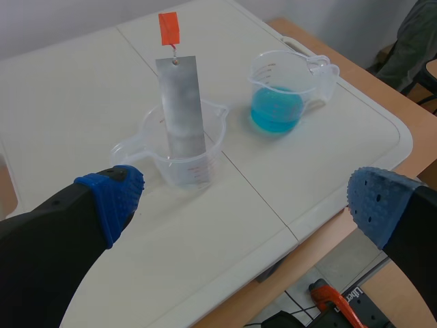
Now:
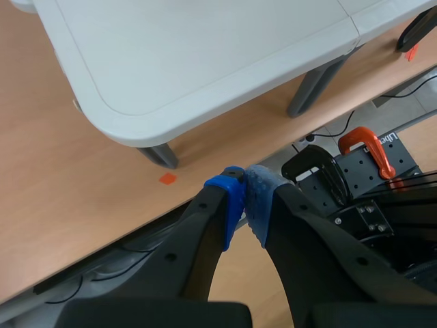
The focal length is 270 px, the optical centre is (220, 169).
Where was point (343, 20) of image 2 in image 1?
[282, 230]
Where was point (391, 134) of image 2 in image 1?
[356, 289]
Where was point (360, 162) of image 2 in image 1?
[335, 324]
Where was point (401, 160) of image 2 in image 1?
[372, 317]
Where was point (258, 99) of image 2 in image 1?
hidden
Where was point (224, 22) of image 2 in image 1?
[184, 241]
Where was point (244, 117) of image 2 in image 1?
hidden
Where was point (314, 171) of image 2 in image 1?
out of view
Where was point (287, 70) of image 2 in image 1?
[243, 282]
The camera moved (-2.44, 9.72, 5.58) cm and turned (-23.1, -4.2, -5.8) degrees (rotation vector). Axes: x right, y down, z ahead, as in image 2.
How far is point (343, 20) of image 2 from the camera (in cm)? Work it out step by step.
Same point in image 1: (282, 230)
Lens distortion: small
Corrected for the turn = (282, 230) rotated by (23.1, 4.2, 5.8) degrees = (301, 127)
Disparity in y = 127 - 20 = 107 px
Pixels from centre = 127 - 169 = -42 px
Depth = (focal length * move down - pixels from centre * move ahead) / disparity = (270 * 9.72 - (-42) * 5.58) / 107 = (2624.4 - (-234.36)) / 107 = 2858.76 / 107 = 26.7 cm
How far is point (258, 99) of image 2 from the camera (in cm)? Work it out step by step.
Same point in image 1: hidden, so can't triangulate
Estimated depth: about 48.0 cm
